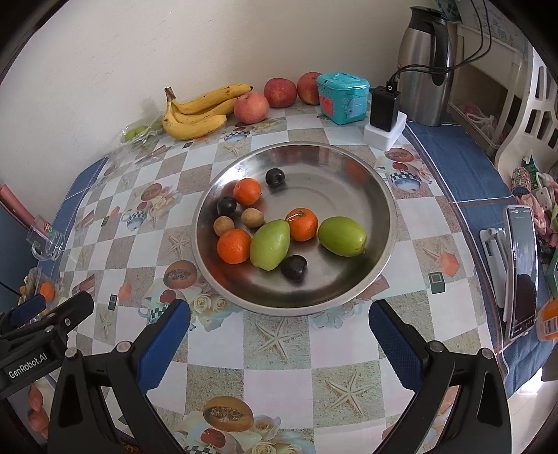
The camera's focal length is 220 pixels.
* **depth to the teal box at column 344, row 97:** 30 cm
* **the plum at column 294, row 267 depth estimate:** 21 cm
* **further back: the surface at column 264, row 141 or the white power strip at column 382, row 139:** the surface at column 264, row 141
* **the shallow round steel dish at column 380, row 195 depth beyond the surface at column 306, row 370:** 5 cm
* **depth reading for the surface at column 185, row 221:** 30 cm
